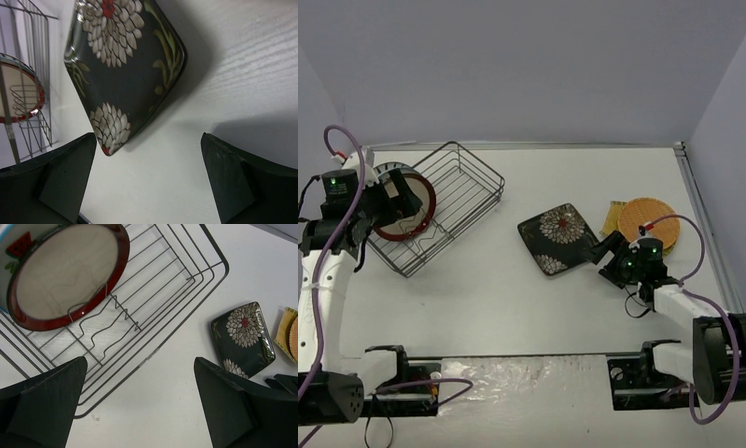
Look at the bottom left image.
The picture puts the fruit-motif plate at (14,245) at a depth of 6.9 inches.
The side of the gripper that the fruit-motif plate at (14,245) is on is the left.
